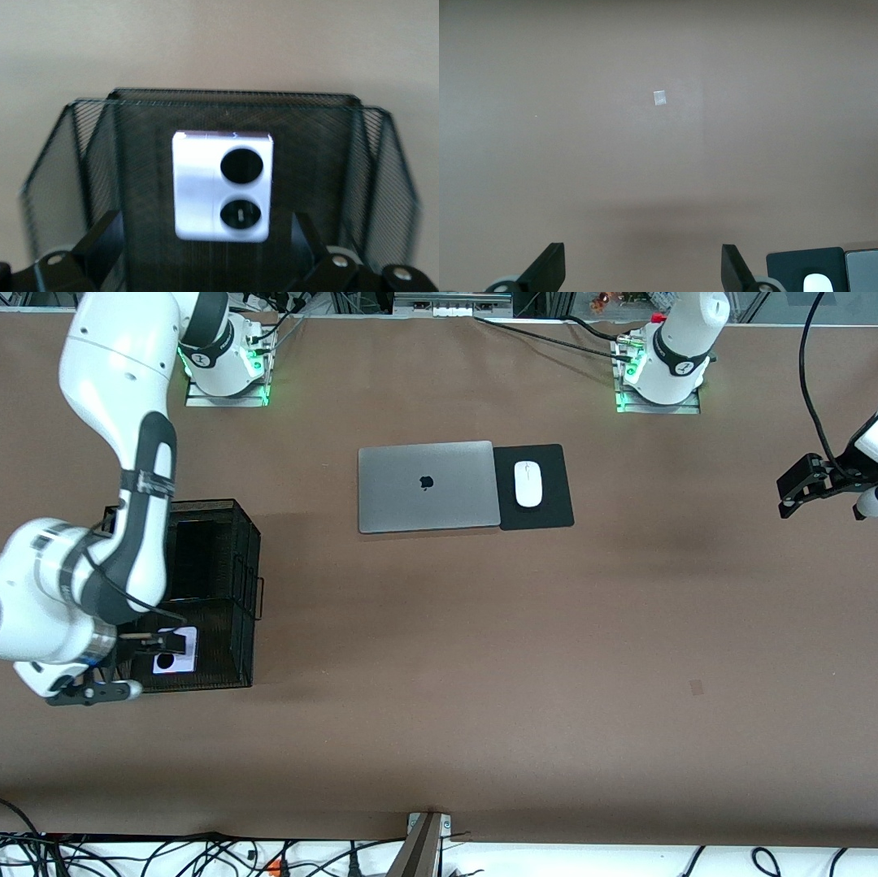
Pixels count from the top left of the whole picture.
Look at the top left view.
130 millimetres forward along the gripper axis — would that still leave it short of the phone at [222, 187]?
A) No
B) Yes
A
